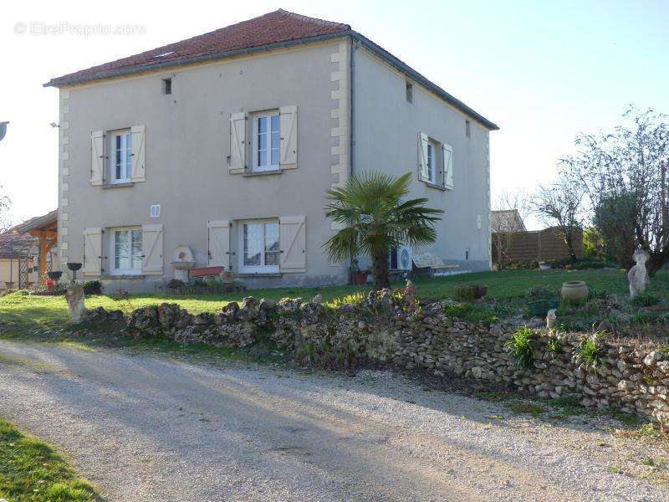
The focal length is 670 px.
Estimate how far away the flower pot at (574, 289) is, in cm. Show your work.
Opposite edges: (560, 291), (588, 291)
Real size ≈ 35.6 cm
Size in pixels = 588 - 560 = 28 px
Depth = focal length × real size / size in pixels = 670 × 35.6 / 28 = 851.9 cm
